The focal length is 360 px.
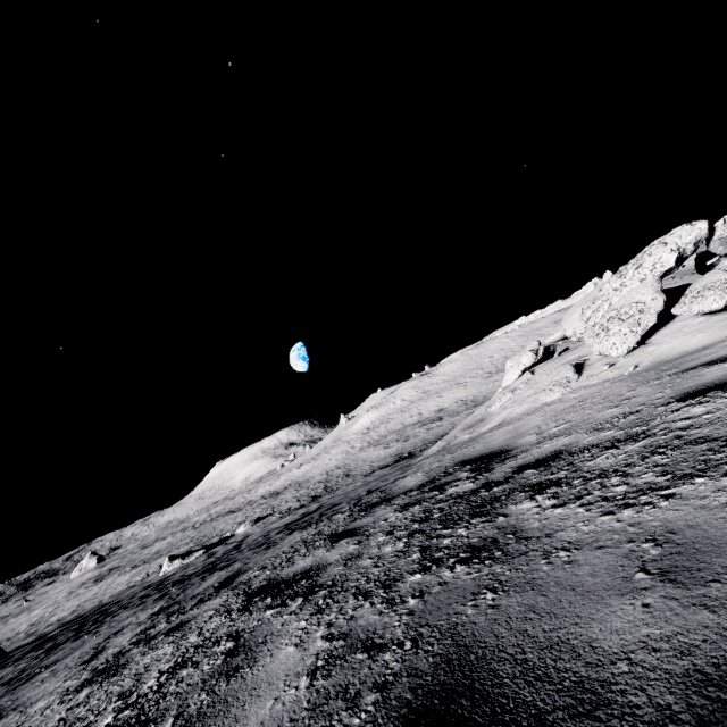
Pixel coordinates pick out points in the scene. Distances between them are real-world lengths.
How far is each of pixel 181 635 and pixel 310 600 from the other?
1.87 meters

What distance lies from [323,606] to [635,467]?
2.06 metres

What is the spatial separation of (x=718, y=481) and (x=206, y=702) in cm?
257

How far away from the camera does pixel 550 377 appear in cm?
721

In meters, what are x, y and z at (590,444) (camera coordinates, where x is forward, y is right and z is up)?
(2.85, 1.77, -0.64)

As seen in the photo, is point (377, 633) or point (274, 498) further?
point (274, 498)

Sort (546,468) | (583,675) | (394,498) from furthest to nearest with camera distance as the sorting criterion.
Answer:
1. (394,498)
2. (546,468)
3. (583,675)

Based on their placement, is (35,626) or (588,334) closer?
(588,334)

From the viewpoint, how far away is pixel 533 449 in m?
3.62

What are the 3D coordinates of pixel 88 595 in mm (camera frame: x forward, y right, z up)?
(44906, -34031, -28698)

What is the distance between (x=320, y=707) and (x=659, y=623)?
1168 millimetres

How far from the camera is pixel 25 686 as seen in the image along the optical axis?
5.40m

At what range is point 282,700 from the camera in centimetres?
150

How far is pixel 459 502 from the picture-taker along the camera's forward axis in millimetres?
3207

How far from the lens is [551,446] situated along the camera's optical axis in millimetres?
3354

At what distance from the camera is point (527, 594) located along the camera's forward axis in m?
1.42

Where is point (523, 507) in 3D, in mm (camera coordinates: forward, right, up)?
(2365, 1038, -935)

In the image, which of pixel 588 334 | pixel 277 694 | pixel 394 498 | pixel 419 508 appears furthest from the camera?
pixel 588 334

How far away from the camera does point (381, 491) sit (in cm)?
629

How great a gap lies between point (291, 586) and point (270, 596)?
19 cm

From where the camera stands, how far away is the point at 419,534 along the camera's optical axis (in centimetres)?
284

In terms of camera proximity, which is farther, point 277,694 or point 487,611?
point 277,694

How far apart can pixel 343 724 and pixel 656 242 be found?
8336mm
